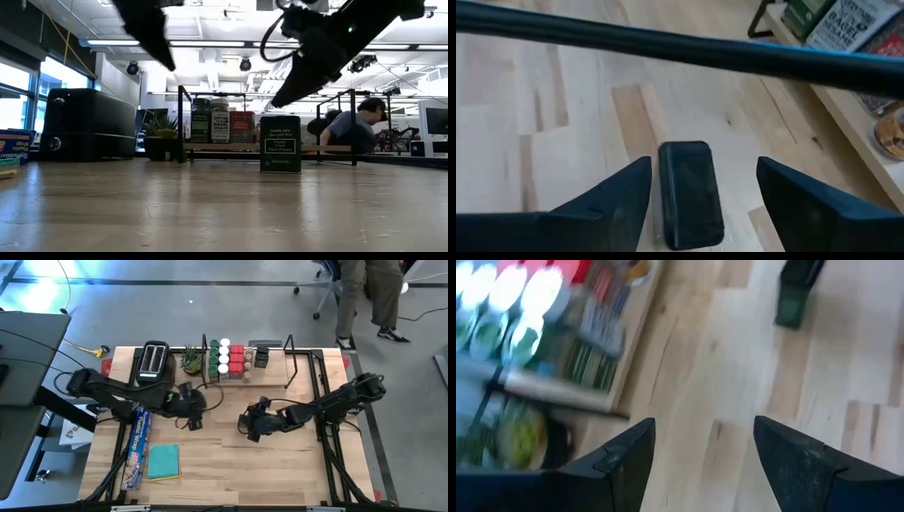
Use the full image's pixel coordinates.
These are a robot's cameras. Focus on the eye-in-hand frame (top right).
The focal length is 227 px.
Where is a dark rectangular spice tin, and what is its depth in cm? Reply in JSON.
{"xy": [690, 192], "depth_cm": 12.2}
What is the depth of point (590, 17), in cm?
28.3
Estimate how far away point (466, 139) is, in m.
0.192
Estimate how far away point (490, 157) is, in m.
0.188
